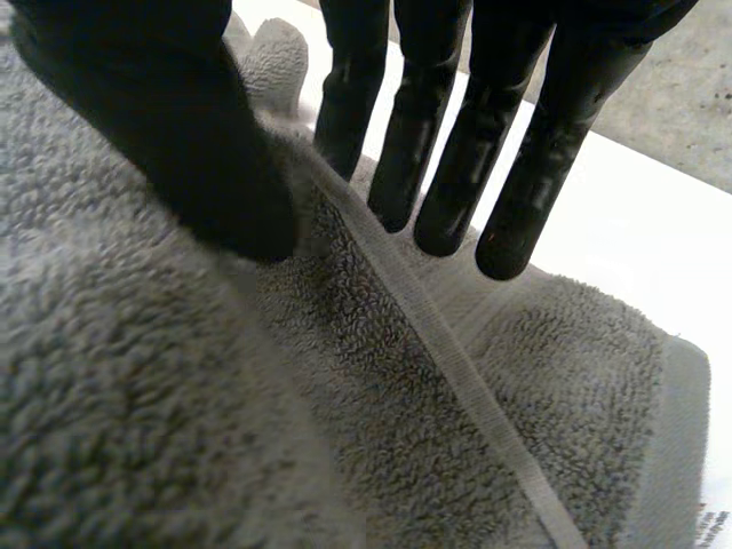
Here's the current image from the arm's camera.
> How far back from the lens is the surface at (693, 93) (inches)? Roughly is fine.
18 inches
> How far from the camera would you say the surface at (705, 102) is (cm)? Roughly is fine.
44 centimetres
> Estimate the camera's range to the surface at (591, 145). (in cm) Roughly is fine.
46 centimetres
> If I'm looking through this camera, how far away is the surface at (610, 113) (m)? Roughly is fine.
0.50 metres
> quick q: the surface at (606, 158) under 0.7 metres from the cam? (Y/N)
Y
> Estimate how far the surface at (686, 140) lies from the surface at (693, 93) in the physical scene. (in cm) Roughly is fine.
5 centimetres
